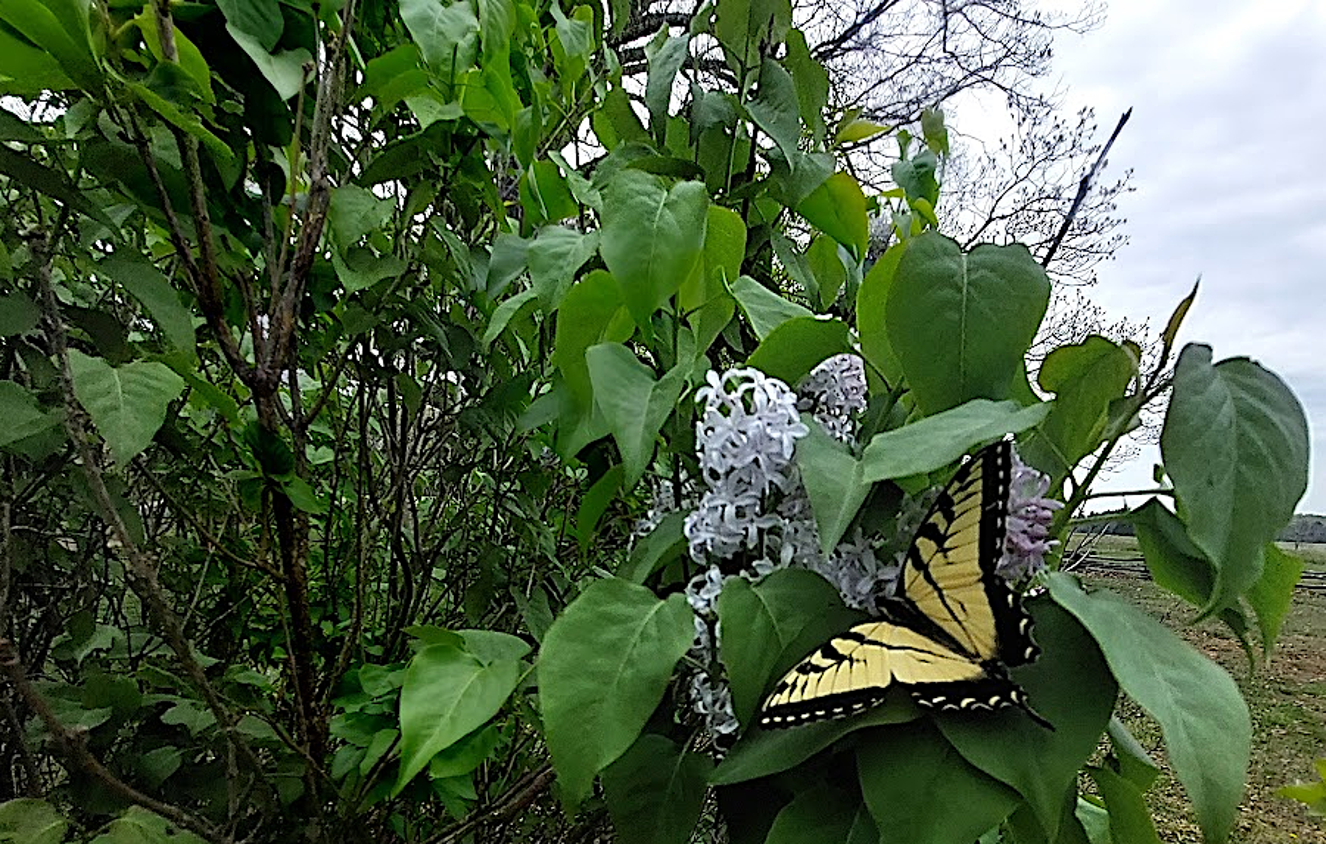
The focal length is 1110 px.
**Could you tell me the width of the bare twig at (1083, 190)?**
5 mm

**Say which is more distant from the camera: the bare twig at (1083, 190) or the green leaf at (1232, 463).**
The bare twig

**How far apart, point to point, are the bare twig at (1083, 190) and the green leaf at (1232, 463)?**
137 mm

